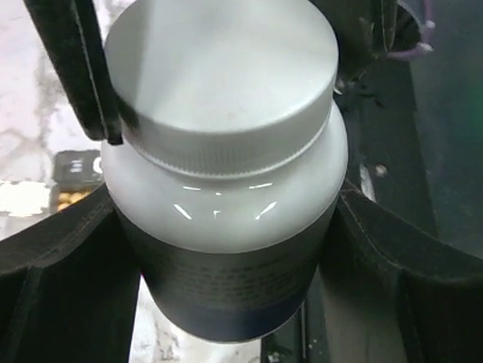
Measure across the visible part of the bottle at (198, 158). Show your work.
Actual size: about 4.8 cm
Edge pixels: (101, 158), (346, 158)
Apparent size = 346 - 101 = 245 px
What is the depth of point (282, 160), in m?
0.075
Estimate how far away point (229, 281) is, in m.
0.094
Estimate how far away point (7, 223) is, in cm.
36.9
